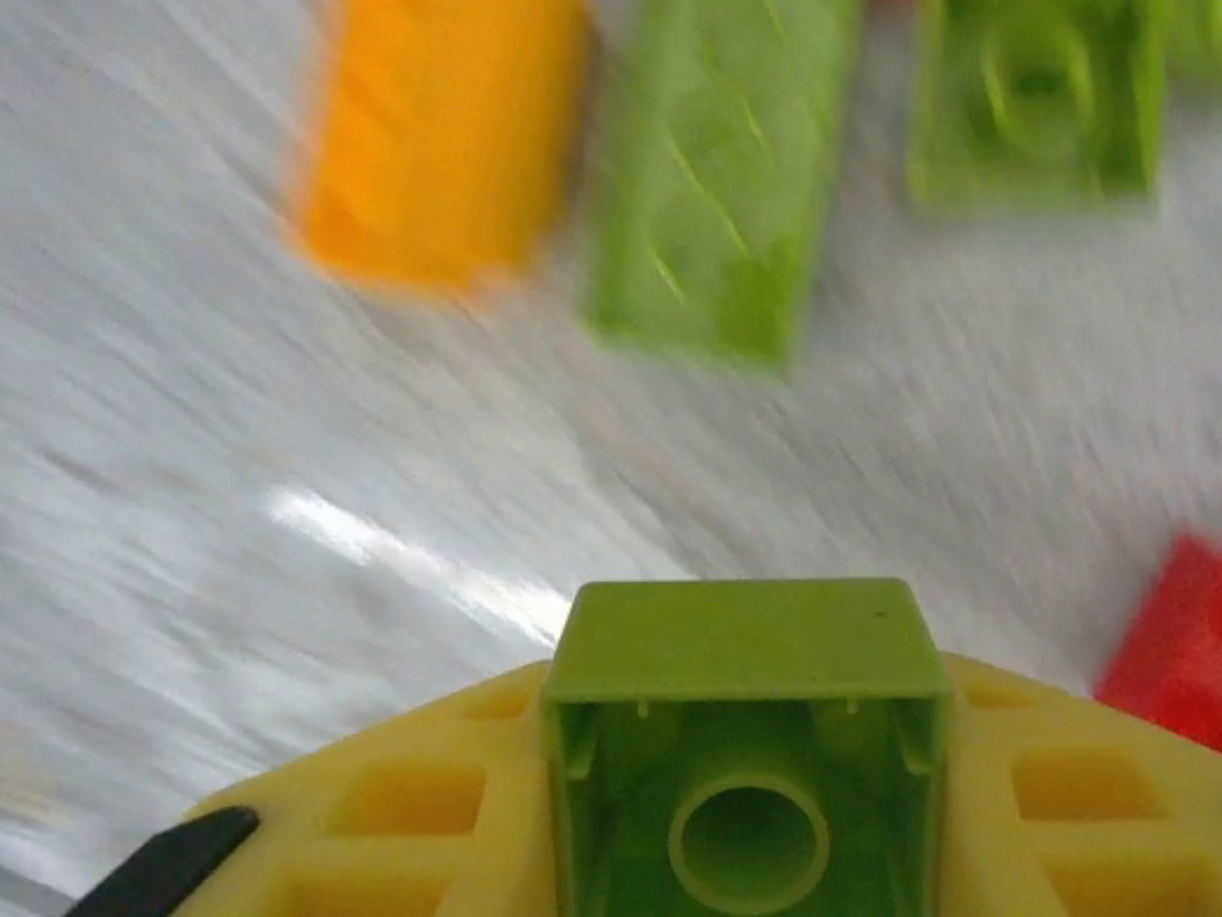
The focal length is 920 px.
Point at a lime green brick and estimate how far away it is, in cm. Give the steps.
Location: (737, 735)
Opposite edges: (547, 750), (944, 750)
Apparent size = 944 - 547 = 397 px
Actual size ≈ 3.2 cm
Distance = focal length × actual size / apparent size = 920 × 3.2 / 397 = 7.4 cm
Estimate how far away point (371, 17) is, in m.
0.121
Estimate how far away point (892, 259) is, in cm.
14.4
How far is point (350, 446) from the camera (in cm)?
15.3
